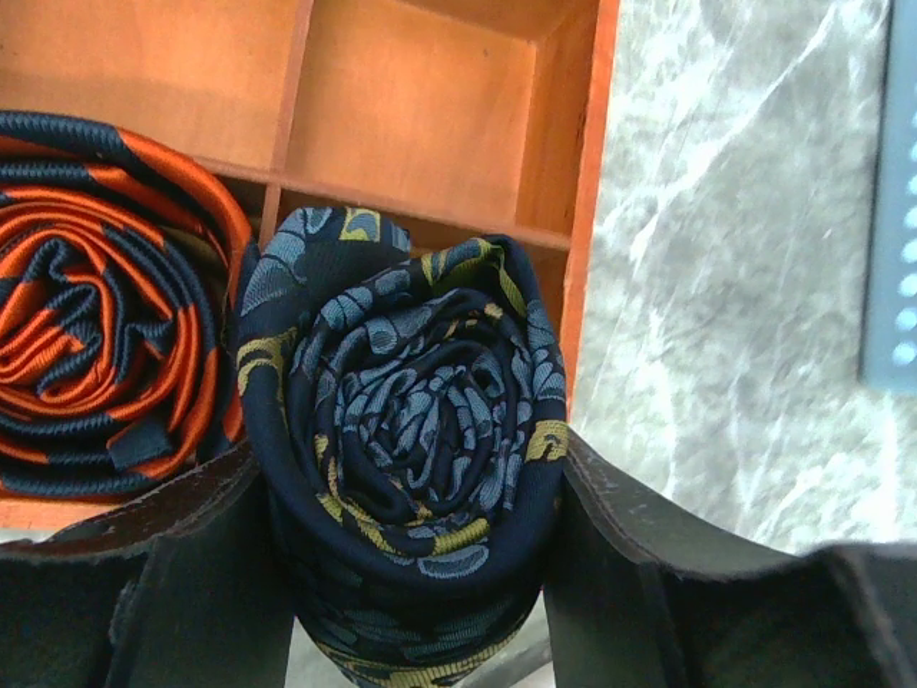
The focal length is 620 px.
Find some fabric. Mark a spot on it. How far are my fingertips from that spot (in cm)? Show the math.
Where the fingertips would meet: at (428, 420), depth ≈ 14.9 cm
Fabric: at (403, 373), depth ≈ 12.3 cm
Forward = object depth − fingertip depth = 12.3 − 14.9 = -2.6 cm
Right of the fingertips ≈ -0.4 cm
Down from the fingertips ≈ -1.2 cm
Straight-line distance = √(forward² + right² + down²) = √((-2.6)² + (-0.4)² + (-1.2)²) = 2.9 cm
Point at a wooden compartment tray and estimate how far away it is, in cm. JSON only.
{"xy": [416, 108], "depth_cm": 21.2}
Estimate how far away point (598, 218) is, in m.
0.24
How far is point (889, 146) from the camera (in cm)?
27.6
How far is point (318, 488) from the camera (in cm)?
9.8
